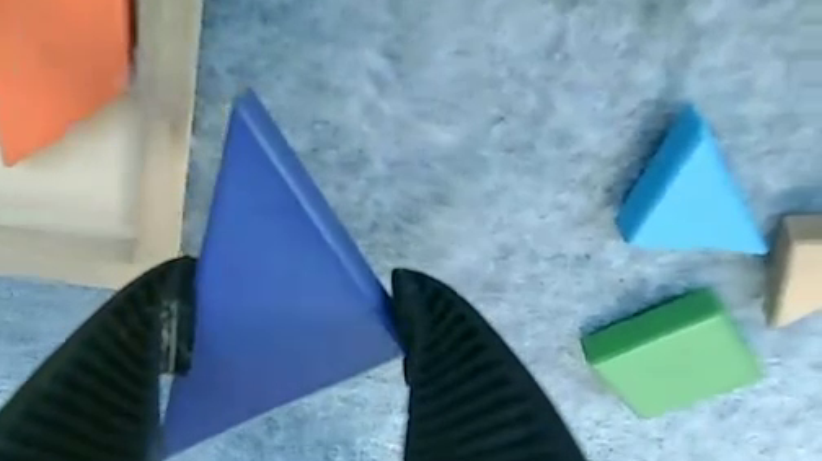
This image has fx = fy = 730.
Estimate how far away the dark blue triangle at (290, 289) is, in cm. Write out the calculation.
Actual size ≈ 3.1 cm
Edge pixels: (197, 271), (390, 310)
Size in pixels = √((390 - 197)² + (310 - 271)²) = 197 px
Distance from the camera = focal length · actual size / size in pixels = 730 · 3.1 / 197 = 11.5 cm
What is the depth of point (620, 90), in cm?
14.3
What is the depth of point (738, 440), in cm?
23.2
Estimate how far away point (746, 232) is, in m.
0.157
